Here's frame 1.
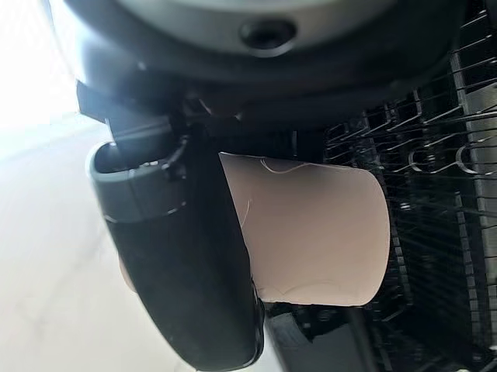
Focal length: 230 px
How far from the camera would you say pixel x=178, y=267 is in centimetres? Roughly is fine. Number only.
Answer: 7
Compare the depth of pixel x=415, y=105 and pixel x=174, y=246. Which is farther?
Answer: pixel x=415, y=105
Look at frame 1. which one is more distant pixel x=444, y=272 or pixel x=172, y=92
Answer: pixel x=444, y=272
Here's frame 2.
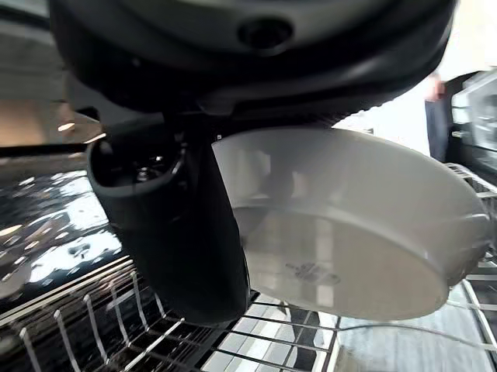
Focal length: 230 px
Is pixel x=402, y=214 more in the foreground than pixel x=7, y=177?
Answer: yes
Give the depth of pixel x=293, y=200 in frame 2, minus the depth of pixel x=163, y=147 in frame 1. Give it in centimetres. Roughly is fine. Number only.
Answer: 3
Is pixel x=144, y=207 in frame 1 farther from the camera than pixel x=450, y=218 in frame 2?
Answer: no
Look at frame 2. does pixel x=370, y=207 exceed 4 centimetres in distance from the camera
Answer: yes
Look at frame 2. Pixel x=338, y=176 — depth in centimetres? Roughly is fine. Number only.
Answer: 9
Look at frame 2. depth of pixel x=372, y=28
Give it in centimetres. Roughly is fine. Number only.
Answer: 5
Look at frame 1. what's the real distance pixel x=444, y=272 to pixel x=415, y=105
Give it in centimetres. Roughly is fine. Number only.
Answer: 27
